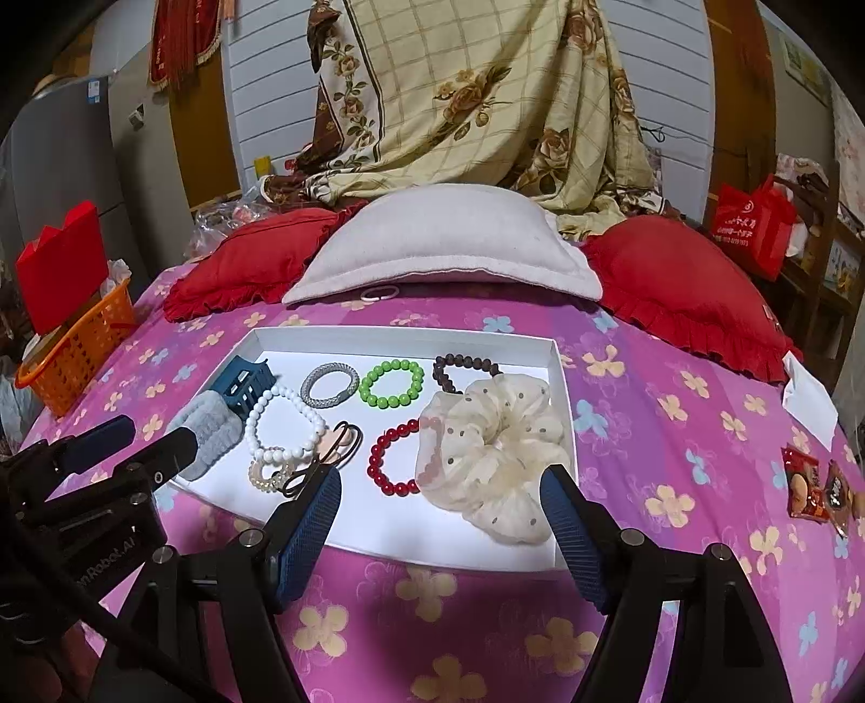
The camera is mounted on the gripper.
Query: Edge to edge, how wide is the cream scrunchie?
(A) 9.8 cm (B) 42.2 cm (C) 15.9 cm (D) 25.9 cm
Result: (A)
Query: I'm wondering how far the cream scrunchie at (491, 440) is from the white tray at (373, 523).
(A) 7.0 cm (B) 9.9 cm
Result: (B)
